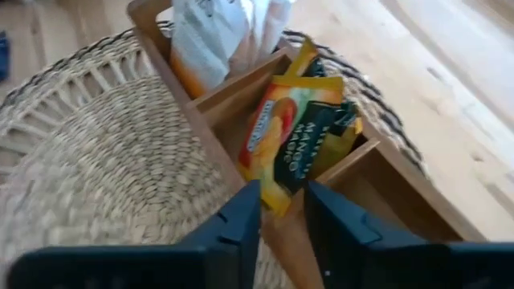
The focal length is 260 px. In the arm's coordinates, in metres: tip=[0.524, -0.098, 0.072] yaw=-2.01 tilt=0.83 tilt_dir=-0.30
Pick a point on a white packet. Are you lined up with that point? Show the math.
White packet: pixel (210, 36)
Spot straight below the gripper: (290, 197)
Offset right in the picture ~ -0.042 m
Offset up in the picture ~ 0.095 m
Picture right, in the arm's axes = (cos(yaw), sin(yaw)) = (cos(-2.01), sin(-2.01)) = (-0.425, -0.905)
Picture up, in the arm's axes = (-sin(yaw), cos(yaw)) = (0.905, -0.425)
Move = offset right * picture right + offset up * picture up = -0.042 * (-0.425, -0.905) + 0.095 * (0.905, -0.425) = (0.104, -0.002) m
Target = tip + move = (0.524, -0.098) + (0.104, -0.002) = (0.628, -0.100) m
Length of the move = sqrt(0.104**2 + (-0.002)**2) = 0.104 m
Lined up (within 0.02 m)? 0.104 >= 0.02, so no
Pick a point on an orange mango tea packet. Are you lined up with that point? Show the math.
Orange mango tea packet: pixel (285, 136)
Spot straight below the gripper: (290, 197)
Offset right in the picture ~ -0.001 m
Offset up in the picture ~ 0.030 m
Picture right, in the arm's axes = (cos(yaw), sin(yaw)) = (cos(-2.01), sin(-2.01)) = (-0.425, -0.905)
Picture up, in the arm's axes = (-sin(yaw), cos(yaw)) = (0.905, -0.425)
Move = offset right * picture right + offset up * picture up = -0.001 * (-0.425, -0.905) + 0.030 * (0.905, -0.425) = (0.028, -0.012) m
Target = tip + move = (0.524, -0.098) + (0.028, -0.012) = (0.552, -0.110) m
Length of the move = sqrt(0.028**2 + (-0.012)**2) = 0.030 m
Lined up (within 0.02 m)? 0.030 >= 0.02, so no
